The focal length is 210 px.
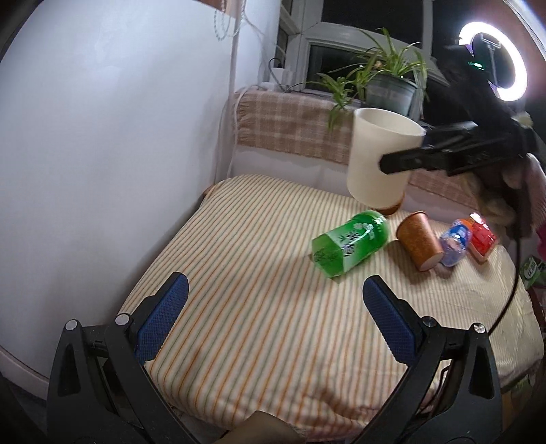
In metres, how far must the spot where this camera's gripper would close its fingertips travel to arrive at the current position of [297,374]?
0.123

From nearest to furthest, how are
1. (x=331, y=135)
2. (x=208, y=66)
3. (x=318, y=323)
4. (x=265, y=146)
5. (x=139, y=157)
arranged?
(x=318, y=323), (x=139, y=157), (x=208, y=66), (x=331, y=135), (x=265, y=146)

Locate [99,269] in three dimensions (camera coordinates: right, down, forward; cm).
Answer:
(-23.4, 7.1, 20.3)

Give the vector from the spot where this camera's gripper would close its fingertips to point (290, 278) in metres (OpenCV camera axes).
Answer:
(0.022, 0.044, 0.131)

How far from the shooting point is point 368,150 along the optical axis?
16.7 cm

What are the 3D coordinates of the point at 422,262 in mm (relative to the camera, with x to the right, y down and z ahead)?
(233, 72, 264)

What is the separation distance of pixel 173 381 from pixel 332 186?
487 millimetres

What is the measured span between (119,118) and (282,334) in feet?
1.041

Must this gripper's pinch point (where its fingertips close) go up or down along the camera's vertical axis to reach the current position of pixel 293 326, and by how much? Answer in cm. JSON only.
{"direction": "down", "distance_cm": 8.5}

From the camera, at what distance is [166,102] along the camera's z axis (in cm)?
25.9

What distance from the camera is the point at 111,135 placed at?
0.184m

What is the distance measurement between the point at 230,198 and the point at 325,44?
1067 mm

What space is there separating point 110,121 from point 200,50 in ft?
0.720

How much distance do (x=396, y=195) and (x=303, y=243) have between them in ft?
0.554

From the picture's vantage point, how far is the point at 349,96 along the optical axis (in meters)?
0.360

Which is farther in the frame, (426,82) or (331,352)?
(426,82)

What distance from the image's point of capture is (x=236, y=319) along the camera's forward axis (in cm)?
20.7

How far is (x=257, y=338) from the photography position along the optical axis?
0.192 m

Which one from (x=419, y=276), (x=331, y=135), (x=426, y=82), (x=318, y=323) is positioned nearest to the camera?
(x=318, y=323)

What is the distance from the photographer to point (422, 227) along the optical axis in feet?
0.927

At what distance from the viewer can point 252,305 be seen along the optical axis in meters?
0.225

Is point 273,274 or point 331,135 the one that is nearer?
point 273,274

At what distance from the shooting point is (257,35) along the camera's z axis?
42.2 centimetres

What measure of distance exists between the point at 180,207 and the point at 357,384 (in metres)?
0.397

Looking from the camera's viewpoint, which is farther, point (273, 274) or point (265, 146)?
point (265, 146)

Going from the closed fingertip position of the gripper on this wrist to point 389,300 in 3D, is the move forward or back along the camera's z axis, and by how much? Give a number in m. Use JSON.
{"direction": "back", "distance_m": 0.051}

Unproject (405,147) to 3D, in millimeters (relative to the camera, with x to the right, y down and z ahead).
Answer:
(108, -57, 141)
